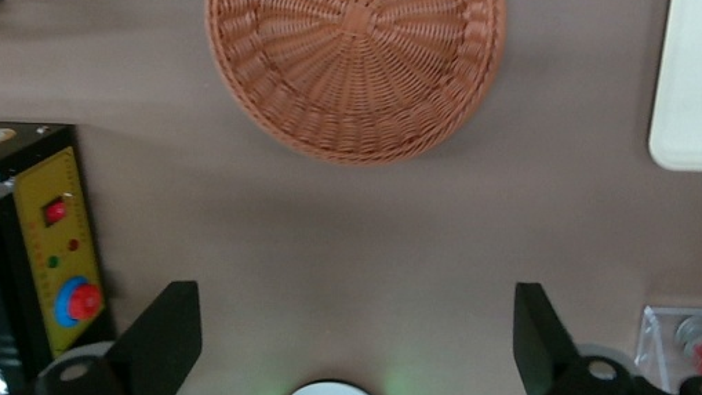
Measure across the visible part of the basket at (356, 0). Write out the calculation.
Physical size: about 28.9 cm
Edge pixels: (207, 12), (504, 12)
Size in the image = 504 - 207 = 297 px
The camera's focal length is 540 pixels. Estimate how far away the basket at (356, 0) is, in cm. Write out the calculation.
Depth = focal length * physical size / size in the image = 540 * 28.9 / 297 = 52.5 cm
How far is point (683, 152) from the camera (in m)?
0.587
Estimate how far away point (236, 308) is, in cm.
70.7
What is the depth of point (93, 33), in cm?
60.1
